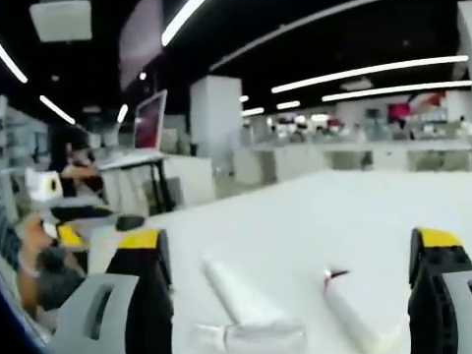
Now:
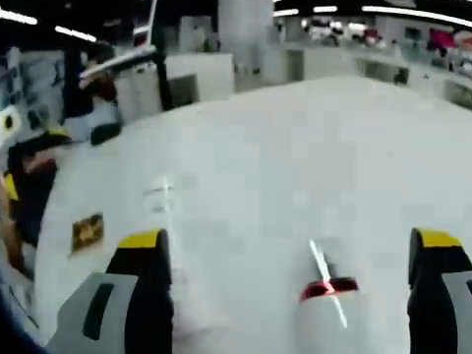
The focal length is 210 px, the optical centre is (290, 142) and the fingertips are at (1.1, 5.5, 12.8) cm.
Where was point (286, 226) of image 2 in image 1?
[292, 279]
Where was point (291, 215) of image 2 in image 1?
[295, 272]
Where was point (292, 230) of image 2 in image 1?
[297, 281]
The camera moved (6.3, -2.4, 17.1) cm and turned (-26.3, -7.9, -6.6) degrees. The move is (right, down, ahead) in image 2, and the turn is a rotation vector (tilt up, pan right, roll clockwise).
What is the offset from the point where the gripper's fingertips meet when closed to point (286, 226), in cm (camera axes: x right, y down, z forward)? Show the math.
Match in image 1: (292, 279)
Lens distortion: too large to triangulate
Estimated depth ≈ 20.2 cm
Right of the camera ≈ -0.4 cm
Down from the camera ≈ 8.6 cm
From the fingertips = (right, down, depth) - fingertips = (-0.4, 8.6, 20.2) - (1.1, 5.5, 12.8) = (-1.5, 3.1, 7.4) cm
Would the fingertips close on that exact spot? no
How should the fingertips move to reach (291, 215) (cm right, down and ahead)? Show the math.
Match in image 1: (295, 272)
Lens distortion: too large to triangulate
Estimated depth ≈ 21.6 cm
Right of the camera ≈ 0.1 cm
Down from the camera ≈ 7.9 cm
From the fingertips = (right, down, depth) - fingertips = (0.1, 7.9, 21.6) - (1.1, 5.5, 12.8) = (-1.0, 2.4, 8.8) cm
Would the fingertips close on that exact spot? no
